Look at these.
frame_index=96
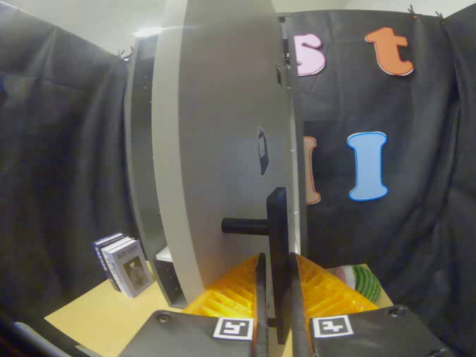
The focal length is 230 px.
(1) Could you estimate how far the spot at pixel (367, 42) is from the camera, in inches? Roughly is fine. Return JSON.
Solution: {"value_in": 22}
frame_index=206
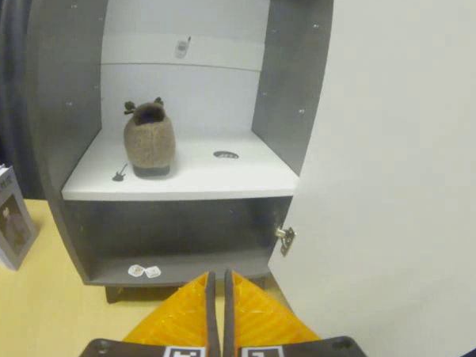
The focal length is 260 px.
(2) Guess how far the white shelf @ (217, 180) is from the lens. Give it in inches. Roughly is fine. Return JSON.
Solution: {"value_in": 13}
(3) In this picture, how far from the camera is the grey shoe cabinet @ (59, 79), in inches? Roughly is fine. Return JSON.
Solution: {"value_in": 9}
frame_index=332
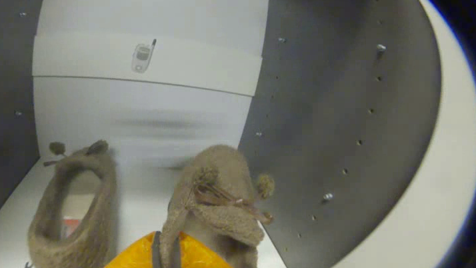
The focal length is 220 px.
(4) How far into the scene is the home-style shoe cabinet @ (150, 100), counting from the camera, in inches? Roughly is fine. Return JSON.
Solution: {"value_in": 11}
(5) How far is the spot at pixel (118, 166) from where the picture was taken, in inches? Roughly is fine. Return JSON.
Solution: {"value_in": 12}
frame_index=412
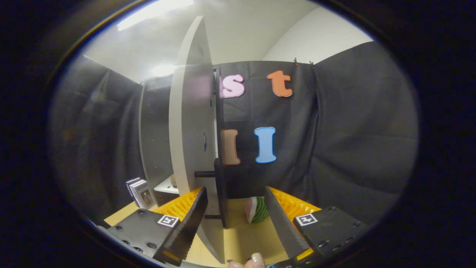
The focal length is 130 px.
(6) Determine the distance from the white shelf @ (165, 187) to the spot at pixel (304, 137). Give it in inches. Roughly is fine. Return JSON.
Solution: {"value_in": 34}
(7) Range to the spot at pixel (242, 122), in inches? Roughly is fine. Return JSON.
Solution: {"value_in": 32}
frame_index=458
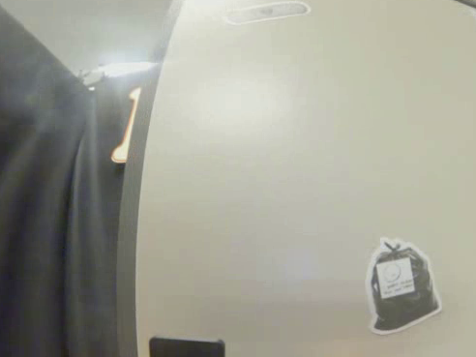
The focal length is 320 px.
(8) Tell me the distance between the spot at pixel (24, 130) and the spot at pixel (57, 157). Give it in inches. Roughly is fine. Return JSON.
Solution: {"value_in": 6}
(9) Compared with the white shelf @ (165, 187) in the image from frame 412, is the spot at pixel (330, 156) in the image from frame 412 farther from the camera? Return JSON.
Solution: {"value": true}
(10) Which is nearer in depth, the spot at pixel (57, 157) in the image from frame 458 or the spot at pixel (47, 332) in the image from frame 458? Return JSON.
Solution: {"value": "spot at pixel (47, 332) in the image from frame 458"}
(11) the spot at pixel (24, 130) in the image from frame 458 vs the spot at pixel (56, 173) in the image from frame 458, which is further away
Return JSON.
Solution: {"value": "spot at pixel (56, 173) in the image from frame 458"}
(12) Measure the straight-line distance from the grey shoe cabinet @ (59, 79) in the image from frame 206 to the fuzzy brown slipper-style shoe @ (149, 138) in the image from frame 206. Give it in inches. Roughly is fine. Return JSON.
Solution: {"value_in": 6}
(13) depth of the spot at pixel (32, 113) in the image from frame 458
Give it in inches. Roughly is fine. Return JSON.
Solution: {"value_in": 27}
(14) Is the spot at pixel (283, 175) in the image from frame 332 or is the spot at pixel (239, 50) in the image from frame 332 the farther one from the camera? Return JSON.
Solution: {"value": "spot at pixel (239, 50) in the image from frame 332"}
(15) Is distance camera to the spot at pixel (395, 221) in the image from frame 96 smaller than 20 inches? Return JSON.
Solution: {"value": false}
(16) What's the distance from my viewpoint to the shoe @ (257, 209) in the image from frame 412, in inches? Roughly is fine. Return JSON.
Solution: {"value_in": 21}
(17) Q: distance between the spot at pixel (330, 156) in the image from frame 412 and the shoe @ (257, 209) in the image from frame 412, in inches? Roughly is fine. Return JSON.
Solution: {"value_in": 21}
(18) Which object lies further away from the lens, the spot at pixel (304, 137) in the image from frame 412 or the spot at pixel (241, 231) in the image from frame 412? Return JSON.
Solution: {"value": "spot at pixel (304, 137) in the image from frame 412"}
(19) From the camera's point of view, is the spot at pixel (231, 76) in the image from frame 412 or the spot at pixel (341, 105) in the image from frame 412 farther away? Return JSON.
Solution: {"value": "spot at pixel (231, 76) in the image from frame 412"}
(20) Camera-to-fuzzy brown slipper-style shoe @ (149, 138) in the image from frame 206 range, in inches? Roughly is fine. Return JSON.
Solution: {"value_in": 12}
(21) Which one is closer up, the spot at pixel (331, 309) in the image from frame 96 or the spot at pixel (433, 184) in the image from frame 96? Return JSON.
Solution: {"value": "spot at pixel (331, 309) in the image from frame 96"}
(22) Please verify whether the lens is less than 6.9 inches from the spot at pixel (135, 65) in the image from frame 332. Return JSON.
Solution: {"value": false}
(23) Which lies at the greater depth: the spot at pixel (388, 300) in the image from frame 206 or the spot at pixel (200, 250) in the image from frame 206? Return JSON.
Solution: {"value": "spot at pixel (200, 250) in the image from frame 206"}
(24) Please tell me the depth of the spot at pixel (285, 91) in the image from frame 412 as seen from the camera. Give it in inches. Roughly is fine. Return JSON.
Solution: {"value_in": 29}
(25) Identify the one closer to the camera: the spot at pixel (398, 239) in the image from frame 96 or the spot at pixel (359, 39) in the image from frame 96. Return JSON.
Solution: {"value": "spot at pixel (359, 39) in the image from frame 96"}
